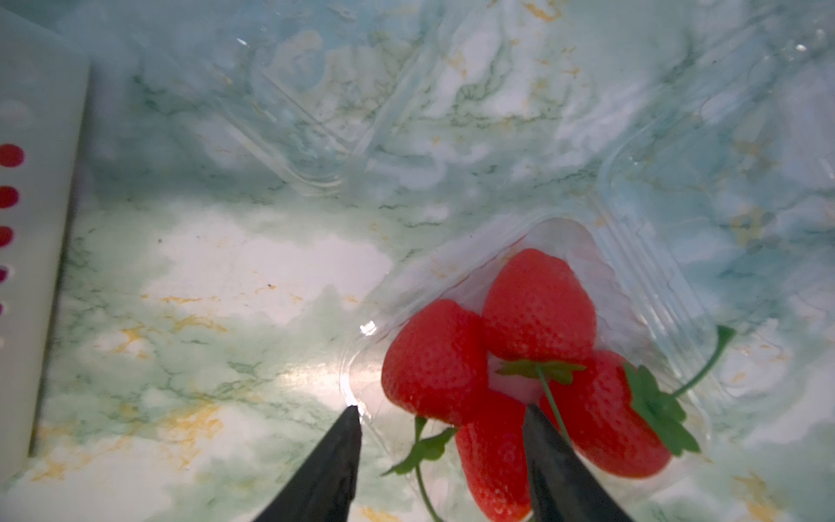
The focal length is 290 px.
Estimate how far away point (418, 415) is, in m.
0.103
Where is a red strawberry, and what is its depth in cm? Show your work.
Pixel: (433, 379)
Endpoints: (396, 337), (487, 387)
Size in the image = √((487 − 396)² + (387 − 337)²) = 104 px
True size ≈ 3.6 cm
Distance from the camera = focal length × true size ÷ size in the image = 290 × 3.6 ÷ 104 = 10.0 cm
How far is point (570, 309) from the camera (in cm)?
9.9
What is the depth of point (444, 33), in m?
0.119
